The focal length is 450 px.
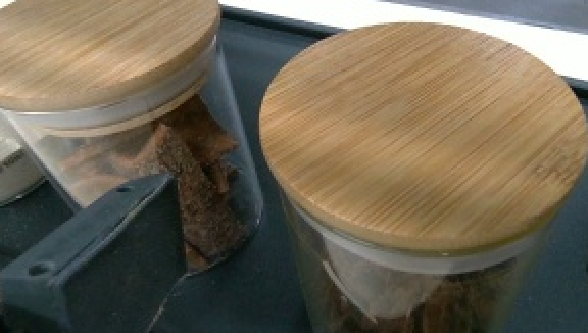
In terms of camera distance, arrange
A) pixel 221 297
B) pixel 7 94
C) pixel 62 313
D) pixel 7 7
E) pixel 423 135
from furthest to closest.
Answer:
1. pixel 221 297
2. pixel 7 7
3. pixel 7 94
4. pixel 423 135
5. pixel 62 313

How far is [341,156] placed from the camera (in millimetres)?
85

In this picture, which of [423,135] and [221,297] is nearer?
[423,135]

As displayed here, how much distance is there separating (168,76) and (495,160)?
78mm

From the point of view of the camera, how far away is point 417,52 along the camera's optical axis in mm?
106

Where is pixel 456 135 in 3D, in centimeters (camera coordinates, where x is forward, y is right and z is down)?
(8.5, 3.2, -0.6)

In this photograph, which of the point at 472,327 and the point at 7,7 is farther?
the point at 7,7

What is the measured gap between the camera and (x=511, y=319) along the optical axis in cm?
14.4

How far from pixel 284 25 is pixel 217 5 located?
0.517 feet

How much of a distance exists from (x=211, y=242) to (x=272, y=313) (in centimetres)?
3.3

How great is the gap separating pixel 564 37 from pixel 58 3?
287 millimetres

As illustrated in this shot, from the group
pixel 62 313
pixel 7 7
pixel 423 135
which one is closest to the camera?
pixel 62 313

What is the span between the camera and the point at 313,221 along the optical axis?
8.7 centimetres

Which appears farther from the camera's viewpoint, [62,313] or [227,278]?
[227,278]

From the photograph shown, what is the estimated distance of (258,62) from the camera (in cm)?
26.2

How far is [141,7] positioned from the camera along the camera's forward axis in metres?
0.131

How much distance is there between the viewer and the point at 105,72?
0.110 metres

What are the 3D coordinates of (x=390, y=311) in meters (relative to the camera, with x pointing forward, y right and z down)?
(0.095, 0.021, 0.031)

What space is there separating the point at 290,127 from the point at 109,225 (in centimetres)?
4.1

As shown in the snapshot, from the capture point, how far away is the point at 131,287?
0.068m

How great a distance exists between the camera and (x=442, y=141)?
0.277 ft

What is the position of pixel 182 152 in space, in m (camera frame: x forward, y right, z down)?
(0.133, -0.032, -0.004)

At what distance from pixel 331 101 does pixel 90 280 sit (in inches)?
2.27
